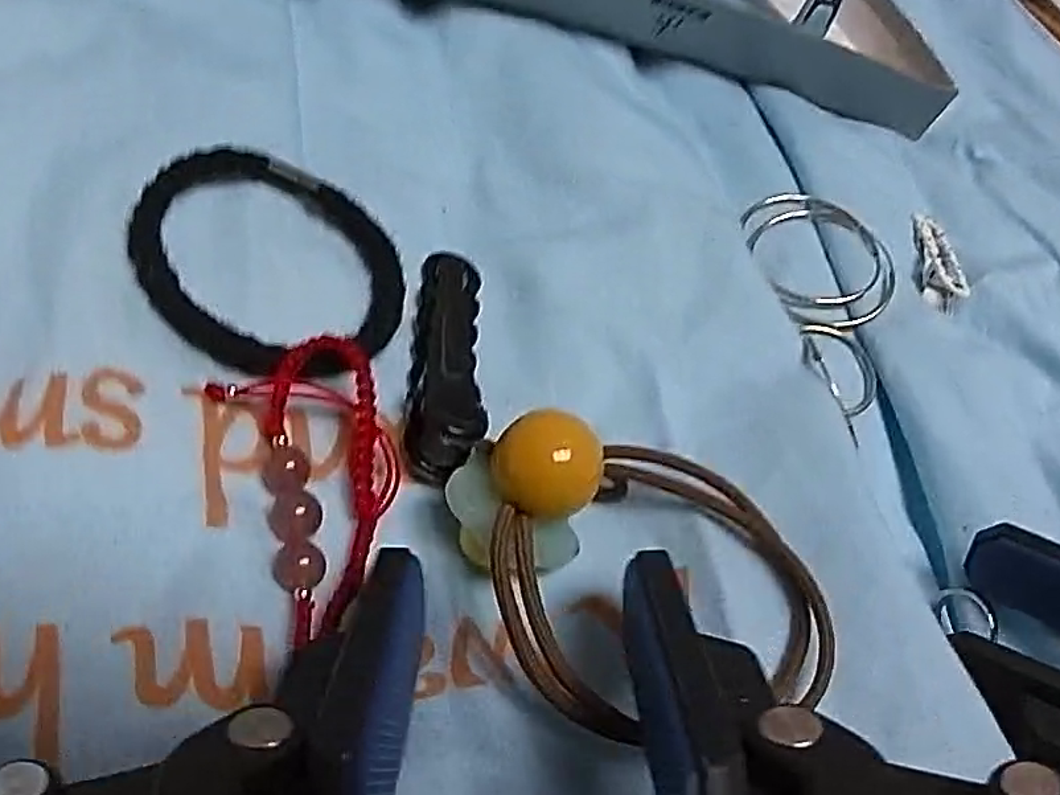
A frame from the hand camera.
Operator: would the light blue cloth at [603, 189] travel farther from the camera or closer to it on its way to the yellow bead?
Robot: Closer.
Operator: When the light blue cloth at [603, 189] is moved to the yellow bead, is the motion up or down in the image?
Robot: Down.
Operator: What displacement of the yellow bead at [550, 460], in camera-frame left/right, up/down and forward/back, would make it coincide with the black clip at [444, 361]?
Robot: 0.019 metres to the left, then 0.016 metres up, then 0.028 metres forward.
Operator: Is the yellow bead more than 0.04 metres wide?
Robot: No.
